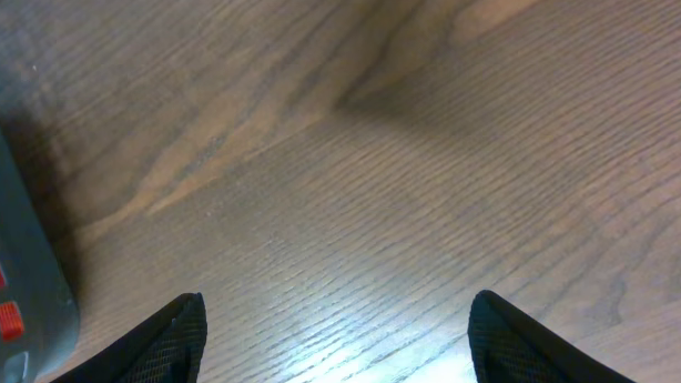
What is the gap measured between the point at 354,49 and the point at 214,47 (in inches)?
3.61

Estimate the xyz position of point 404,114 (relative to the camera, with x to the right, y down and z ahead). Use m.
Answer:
(0.038, -0.045, 0.214)

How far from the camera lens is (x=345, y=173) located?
8.63 inches

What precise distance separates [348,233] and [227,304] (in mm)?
91

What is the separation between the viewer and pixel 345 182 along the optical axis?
0.219 meters

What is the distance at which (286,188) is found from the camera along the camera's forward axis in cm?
22.5

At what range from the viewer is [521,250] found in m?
0.204

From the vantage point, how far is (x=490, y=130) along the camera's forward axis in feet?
0.679

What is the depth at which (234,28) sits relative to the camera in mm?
230

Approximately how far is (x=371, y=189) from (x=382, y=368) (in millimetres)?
107

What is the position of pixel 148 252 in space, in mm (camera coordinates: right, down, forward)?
(-129, 41, 238)

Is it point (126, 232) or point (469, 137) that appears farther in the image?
point (126, 232)

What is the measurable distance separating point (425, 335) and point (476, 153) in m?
0.110

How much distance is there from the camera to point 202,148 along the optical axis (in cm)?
23.3

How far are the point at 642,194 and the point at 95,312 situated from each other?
1.135 ft

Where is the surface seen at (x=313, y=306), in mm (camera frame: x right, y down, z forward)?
(-17, 71, 222)

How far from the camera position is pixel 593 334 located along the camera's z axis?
198 mm

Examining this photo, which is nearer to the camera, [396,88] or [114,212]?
[396,88]

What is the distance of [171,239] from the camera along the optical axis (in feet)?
0.774
